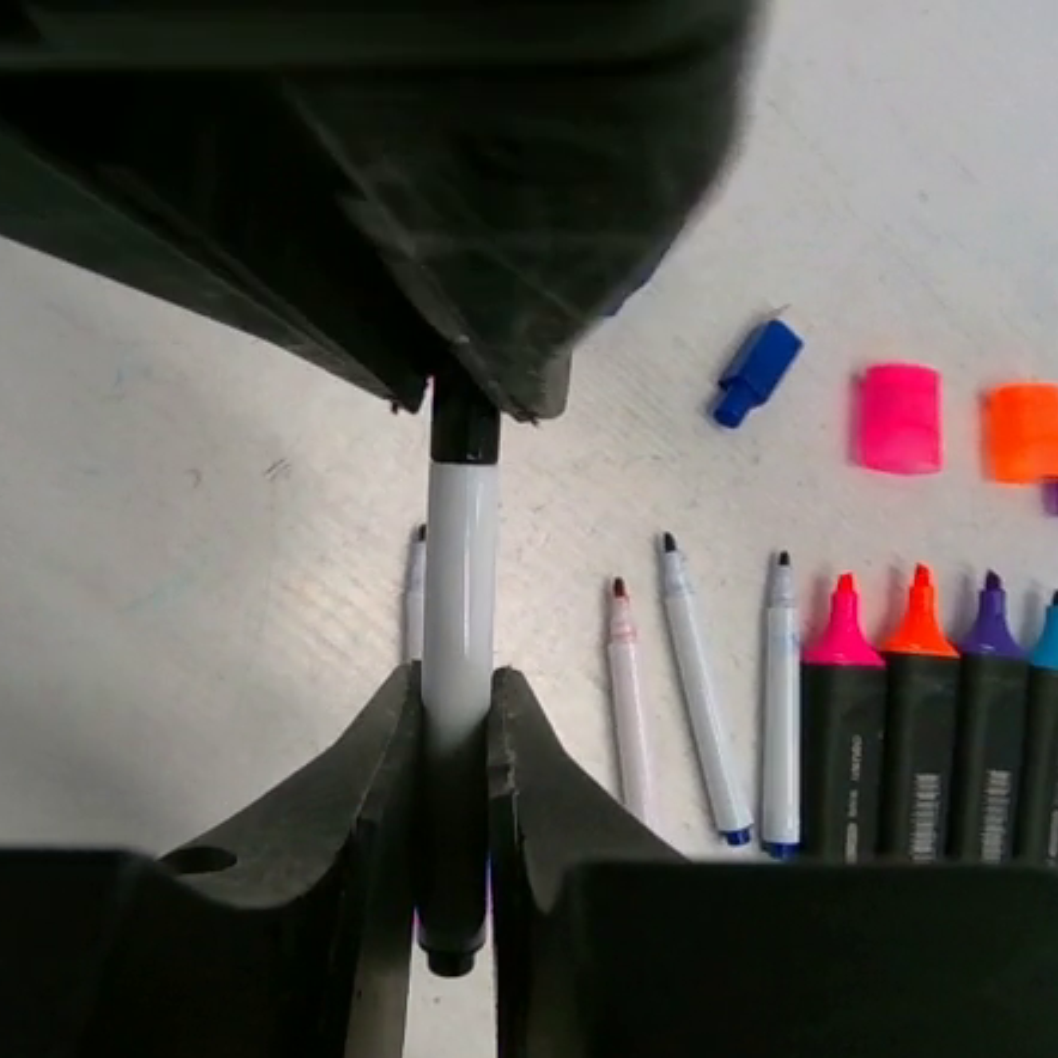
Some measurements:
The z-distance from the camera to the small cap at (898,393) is 28.2 centimetres.
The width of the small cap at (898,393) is 2.4 centimetres.
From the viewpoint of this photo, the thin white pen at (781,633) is 26.8 centimetres away.
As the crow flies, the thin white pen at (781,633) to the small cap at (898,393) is 8.3 centimetres.
